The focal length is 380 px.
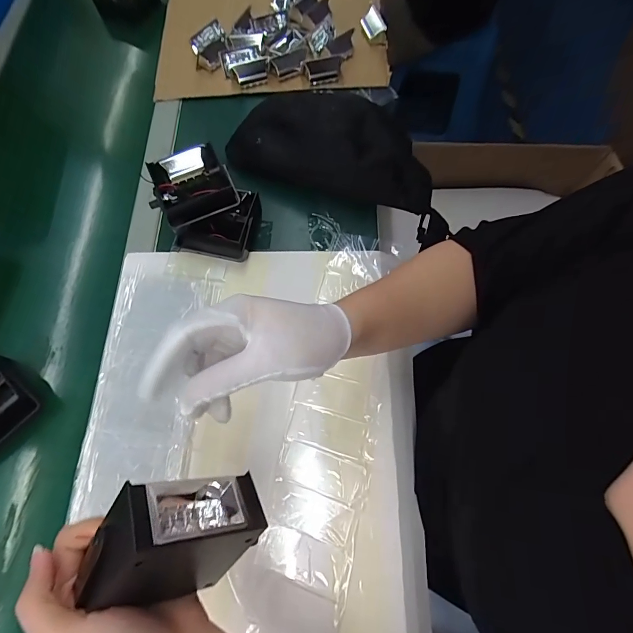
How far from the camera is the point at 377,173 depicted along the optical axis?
1.470 feet

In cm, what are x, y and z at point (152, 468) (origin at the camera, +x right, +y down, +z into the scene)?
(-16.9, 15.6, 38.0)

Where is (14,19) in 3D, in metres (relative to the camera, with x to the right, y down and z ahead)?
(-0.529, -0.519, 0.624)

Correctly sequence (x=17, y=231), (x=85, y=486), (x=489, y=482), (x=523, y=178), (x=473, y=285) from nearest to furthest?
1. (x=489, y=482)
2. (x=473, y=285)
3. (x=85, y=486)
4. (x=17, y=231)
5. (x=523, y=178)

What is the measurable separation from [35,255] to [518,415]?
2.242 feet

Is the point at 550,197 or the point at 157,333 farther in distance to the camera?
the point at 550,197

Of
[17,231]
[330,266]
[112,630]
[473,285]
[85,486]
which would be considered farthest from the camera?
[17,231]

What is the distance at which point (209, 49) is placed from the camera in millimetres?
573

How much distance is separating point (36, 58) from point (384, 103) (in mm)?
553

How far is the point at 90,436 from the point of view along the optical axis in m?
0.394

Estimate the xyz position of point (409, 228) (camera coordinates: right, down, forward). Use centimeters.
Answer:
(12.2, -11.7, 50.7)

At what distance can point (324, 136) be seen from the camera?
456 millimetres

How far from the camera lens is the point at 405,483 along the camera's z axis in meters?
0.403

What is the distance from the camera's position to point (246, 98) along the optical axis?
58.2 centimetres

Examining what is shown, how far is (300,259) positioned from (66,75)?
535 millimetres

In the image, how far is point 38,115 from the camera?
56.3cm

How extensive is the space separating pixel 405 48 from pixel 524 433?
964 mm

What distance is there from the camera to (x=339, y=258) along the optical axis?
1.580 ft

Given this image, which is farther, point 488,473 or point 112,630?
point 488,473

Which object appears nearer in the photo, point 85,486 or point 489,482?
point 489,482

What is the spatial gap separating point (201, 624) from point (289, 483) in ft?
0.530

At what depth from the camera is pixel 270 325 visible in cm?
25.5

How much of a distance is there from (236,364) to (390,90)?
1.732 feet
